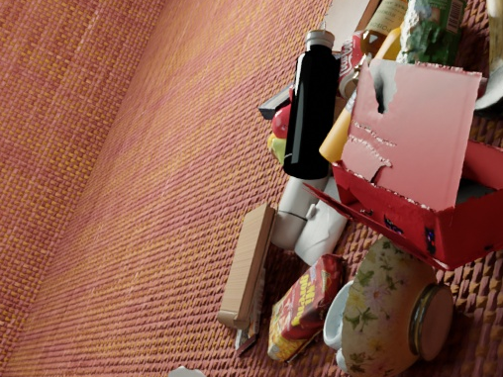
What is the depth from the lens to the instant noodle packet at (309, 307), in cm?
111.9
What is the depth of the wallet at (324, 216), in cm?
119.2
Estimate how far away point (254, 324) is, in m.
1.304
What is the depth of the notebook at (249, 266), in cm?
129.2
